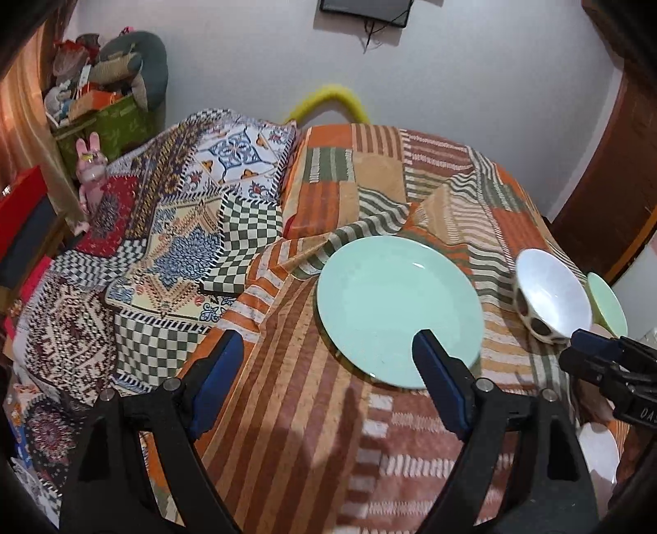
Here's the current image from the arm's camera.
A straight line from the round mint-green plate @ x=393, y=304 to pixel x=517, y=132 would be 173.3 cm long.
As the crow flies, pixel x=278, y=198 to the striped orange bed cover @ x=304, y=430 is 39.3 cm.
Taking depth into account, pixel x=456, y=405 and pixel x=523, y=376 are 23.2 cm apart.
Between pixel x=295, y=327 and pixel x=130, y=193, the distance is 50.5 cm.
In this photo, of the round mint-green plate @ x=393, y=304 and the striped orange bed cover @ x=304, y=430, the one closer to the camera is the striped orange bed cover.
